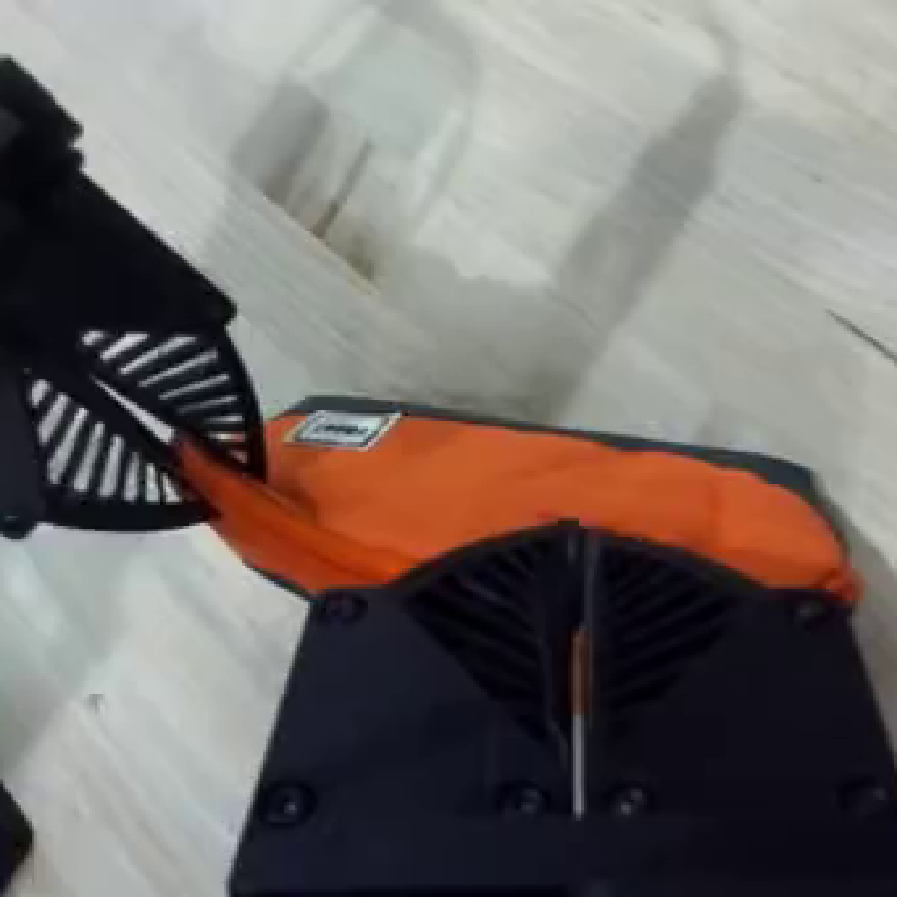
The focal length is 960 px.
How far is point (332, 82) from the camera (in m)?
0.408
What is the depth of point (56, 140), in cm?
23.4
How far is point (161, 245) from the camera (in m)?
0.259
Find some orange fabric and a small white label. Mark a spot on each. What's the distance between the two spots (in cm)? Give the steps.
Orange fabric: at (356, 514), depth ~ 27.7 cm
Small white label: at (332, 430), depth ~ 32.7 cm
Offset across the image ~ 3.2 cm
Depth offset = 32.7 - 27.7 = 5.0 cm
Total distance = sqrt(offset across the image**2 + depth offset**2) = sqrt(3.2**2 + 5.0**2) = 5.9 cm
